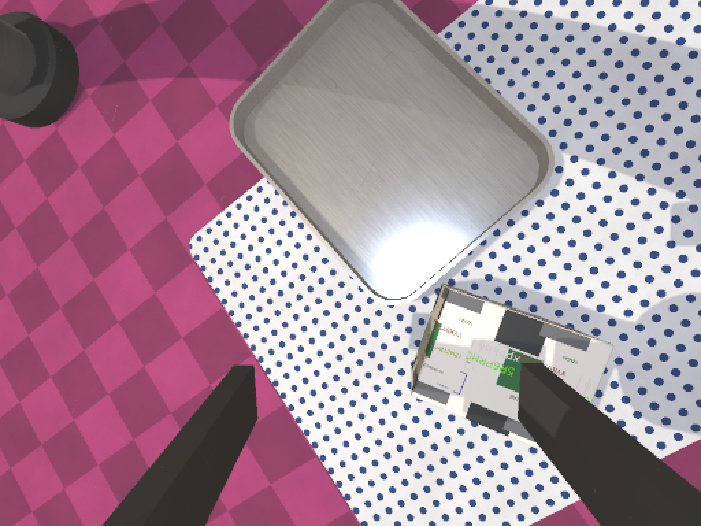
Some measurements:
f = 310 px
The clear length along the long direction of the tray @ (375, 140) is 18 centimeters.
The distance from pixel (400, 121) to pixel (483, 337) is 15 centimeters.
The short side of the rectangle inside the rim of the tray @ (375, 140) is 14 centimeters.
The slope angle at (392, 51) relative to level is 0°.
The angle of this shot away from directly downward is 11°.
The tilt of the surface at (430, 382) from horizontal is 0°.
